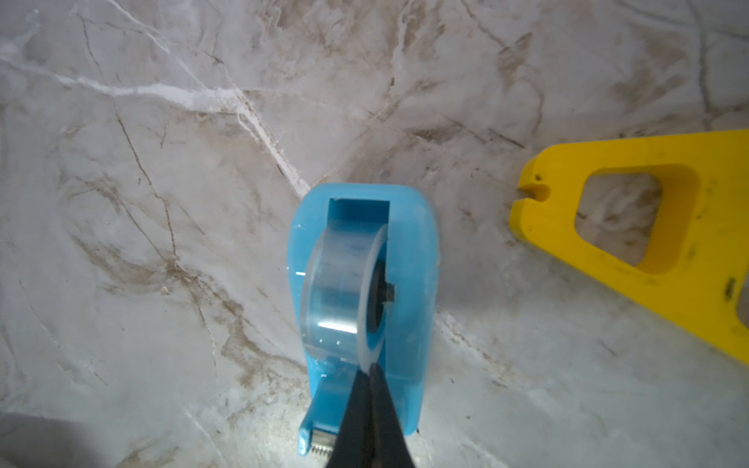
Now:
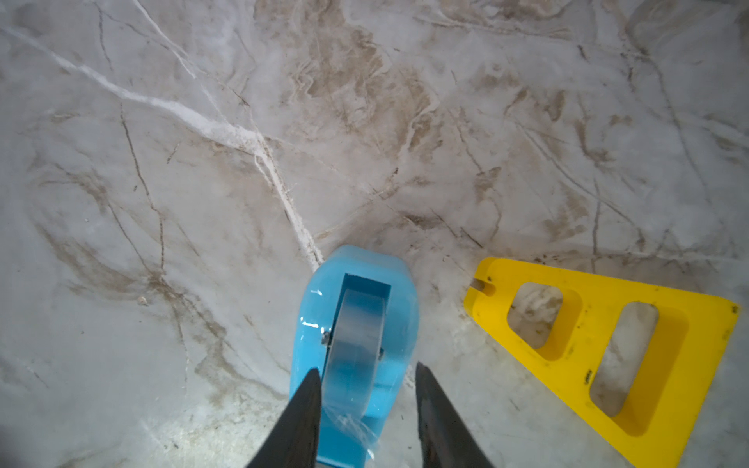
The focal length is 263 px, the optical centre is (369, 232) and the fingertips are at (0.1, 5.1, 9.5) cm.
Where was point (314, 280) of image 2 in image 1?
[296, 216]
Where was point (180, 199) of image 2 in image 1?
[178, 181]
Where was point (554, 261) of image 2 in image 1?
[637, 138]
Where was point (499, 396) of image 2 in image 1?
[582, 339]
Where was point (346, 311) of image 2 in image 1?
[328, 239]
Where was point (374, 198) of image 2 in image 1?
[372, 122]
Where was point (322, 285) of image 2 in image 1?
[304, 218]
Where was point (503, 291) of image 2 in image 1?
[561, 191]
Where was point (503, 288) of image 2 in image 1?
[561, 187]
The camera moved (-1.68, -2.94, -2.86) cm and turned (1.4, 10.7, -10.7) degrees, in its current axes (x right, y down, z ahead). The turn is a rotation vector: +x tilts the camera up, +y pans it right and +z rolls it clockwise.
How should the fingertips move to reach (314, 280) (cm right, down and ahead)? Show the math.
In image 1: (296, 216)
Lens distortion: small
With the camera's turn undone = (296, 216) rotated by (-1.4, -10.7, 10.7) degrees = (244, 202)
Parallax in y = 202 − 280 = -78 px
Pixels from centre = 202 − 232 = -30 px
Depth = (focal length × move down − pixels from centre × move ahead) ÷ parallax = (263 × (-2.94) − (-30) × (-2.86)) ÷ (-78) = (-773.22 − 85.8) ÷ (-78) = -859.02 ÷ (-78) = 11.0 cm
Right of the camera = (x − centre x) × depth ÷ focal length = (314 − 369) × 11.0 ÷ 263 = -2.3 cm
Down from the camera = (y − centre y) × depth ÷ focal length = (280 − 232) × 11.0 ÷ 263 = 2.0 cm
From the fingertips = (right, down, depth) − fingertips = (-2.3, 2.0, 11.0) − (0.1, 5.1, 9.5) = (-2.4, -3.1, 1.5) cm
Would the fingertips close on that exact spot? no
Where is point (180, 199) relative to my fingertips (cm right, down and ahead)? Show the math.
In image 1: (178, 181)
Lens distortion: small
With the camera's turn undone = (178, 181) rotated by (-1.4, -10.7, 10.7) degrees = (108, 134)
Parallax in x = 108 − 180 = -72 px
Pixels from centre = 108 − 369 = -261 px
Depth = (focal length × move right − pixels from centre × move ahead) ÷ parallax = (263 × (-1.68) − (-261) × (-2.86)) ÷ (-72) = (-441.84 − 746.46) ÷ (-72) = -1188.3 ÷ (-72) = 16.5 cm
Right of the camera ≈ -11.9 cm
Down from the camera ≈ -1.9 cm
From the fingertips = (right, down, depth) − fingertips = (-11.9, -1.9, 16.5) − (0.1, 5.1, 9.5) = (-12.0, -7.0, 7.0) cm
Would the fingertips close on that exact spot? no
